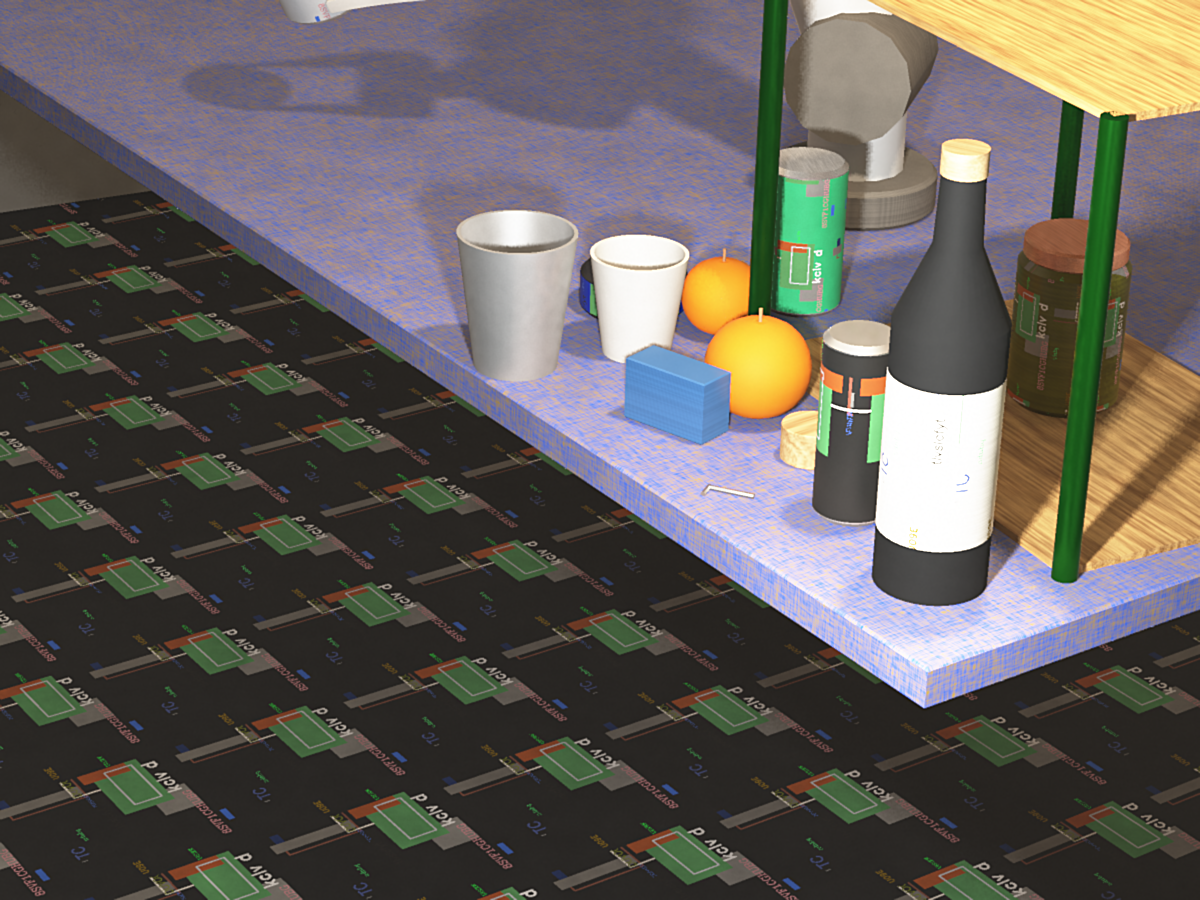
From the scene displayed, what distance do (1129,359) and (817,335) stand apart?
241 millimetres

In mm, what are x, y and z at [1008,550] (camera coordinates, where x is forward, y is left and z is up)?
(1966, -275, -68)

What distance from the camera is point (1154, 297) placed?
2373 mm

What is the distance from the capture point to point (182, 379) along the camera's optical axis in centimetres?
414.6

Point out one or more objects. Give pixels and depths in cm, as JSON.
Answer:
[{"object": "jar", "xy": [1057, 317], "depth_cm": 210.7}, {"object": "cup", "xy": [516, 290], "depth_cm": 214.9}]

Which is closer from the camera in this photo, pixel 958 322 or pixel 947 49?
pixel 958 322

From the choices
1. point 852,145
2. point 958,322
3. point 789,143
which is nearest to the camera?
point 958,322

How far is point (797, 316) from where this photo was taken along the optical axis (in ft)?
7.593

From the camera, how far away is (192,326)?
14.159 ft

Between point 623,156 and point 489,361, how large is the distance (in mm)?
503

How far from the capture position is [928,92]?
282.4 cm

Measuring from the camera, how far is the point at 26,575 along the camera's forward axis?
11.845 ft

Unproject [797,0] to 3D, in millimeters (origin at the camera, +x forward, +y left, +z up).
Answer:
(2456, -166, 378)

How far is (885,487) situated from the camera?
1.882 metres

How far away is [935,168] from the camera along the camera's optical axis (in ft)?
8.331

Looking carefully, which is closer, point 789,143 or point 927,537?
point 927,537

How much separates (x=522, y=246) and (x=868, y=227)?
1.286ft

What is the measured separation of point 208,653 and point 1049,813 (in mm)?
1001
